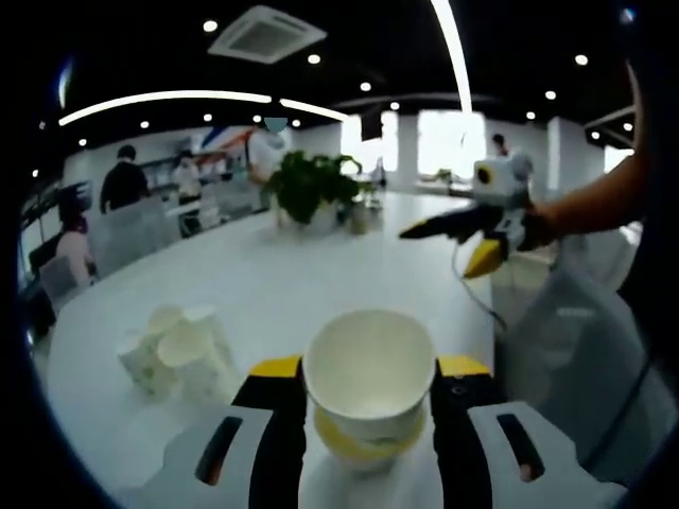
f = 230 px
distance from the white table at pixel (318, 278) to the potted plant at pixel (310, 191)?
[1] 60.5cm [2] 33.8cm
2
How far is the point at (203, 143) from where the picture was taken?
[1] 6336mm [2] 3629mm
2
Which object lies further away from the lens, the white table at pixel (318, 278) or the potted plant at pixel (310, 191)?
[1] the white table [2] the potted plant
2
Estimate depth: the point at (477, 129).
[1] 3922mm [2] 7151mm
1
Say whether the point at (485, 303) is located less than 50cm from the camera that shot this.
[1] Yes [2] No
1
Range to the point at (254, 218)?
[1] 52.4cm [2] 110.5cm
2
